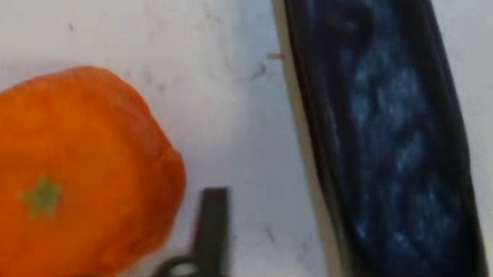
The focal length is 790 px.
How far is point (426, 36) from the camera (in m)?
0.204
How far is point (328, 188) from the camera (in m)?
0.207
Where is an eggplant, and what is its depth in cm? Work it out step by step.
Pixel: (371, 67)
Opposite edges: (294, 58), (436, 28)
Size in the image = sqrt((436 - 294)^2 + (58 - 28)^2) = 145 px
True size ≈ 3.8 cm
Distance from the camera = focal length * true size / size in the image = 790 * 3.8 / 145 = 20.7 cm
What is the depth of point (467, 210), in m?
0.198
